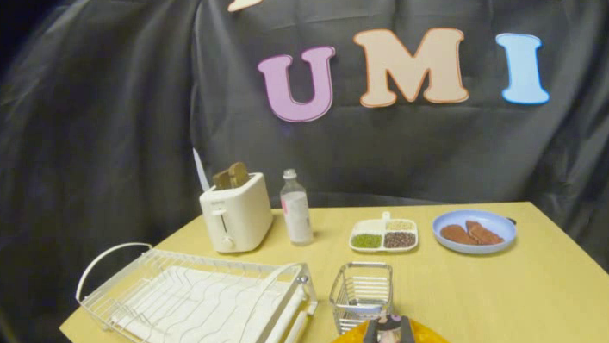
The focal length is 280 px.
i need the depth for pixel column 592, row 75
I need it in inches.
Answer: about 20.5in
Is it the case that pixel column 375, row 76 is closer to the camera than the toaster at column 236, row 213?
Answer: no
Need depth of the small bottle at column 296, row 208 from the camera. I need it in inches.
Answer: about 24.9in
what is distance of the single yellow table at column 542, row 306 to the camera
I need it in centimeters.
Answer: about 26.5cm
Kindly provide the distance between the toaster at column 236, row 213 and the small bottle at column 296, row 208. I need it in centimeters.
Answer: about 14.3cm
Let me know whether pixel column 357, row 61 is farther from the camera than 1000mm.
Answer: no
